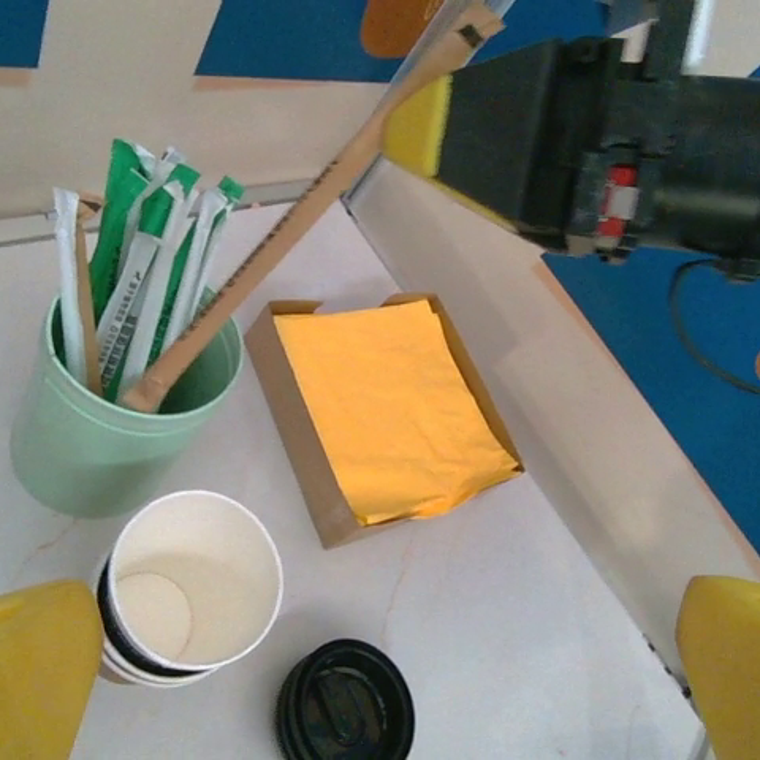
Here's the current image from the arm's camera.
[INFO] Vertical gripper aim correction toward the lid at 342,700 (wrist cam): down
[INFO] the green cup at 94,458 separation from fingertips (cm): 29.9
[INFO] forward distance from the gripper tips along the gripper's axis to the lid at 342,700 (cm): 21.4
[INFO] the lid at 342,700 sideways distance from gripper (cm; positive means right): -2.7
